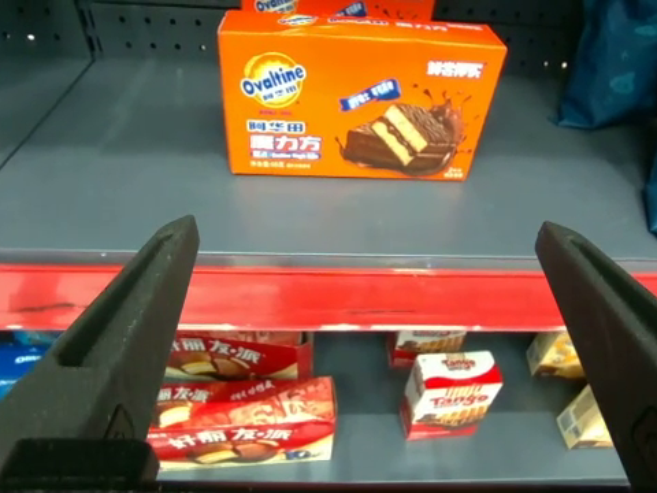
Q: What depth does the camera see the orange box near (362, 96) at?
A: around 0.290 m
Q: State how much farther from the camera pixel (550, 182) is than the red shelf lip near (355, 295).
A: around 0.064 m
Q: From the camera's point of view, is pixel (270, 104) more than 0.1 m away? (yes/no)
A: yes
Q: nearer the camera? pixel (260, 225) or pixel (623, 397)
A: pixel (623, 397)
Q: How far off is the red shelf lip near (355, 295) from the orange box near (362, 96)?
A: around 0.128 m
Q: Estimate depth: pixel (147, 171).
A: around 0.333 m
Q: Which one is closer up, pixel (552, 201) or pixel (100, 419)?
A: pixel (100, 419)
